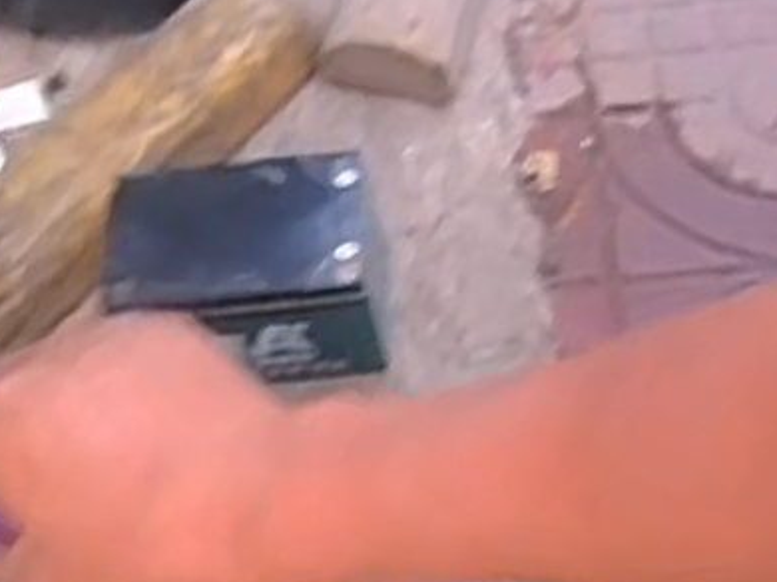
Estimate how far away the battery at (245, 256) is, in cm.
81.7
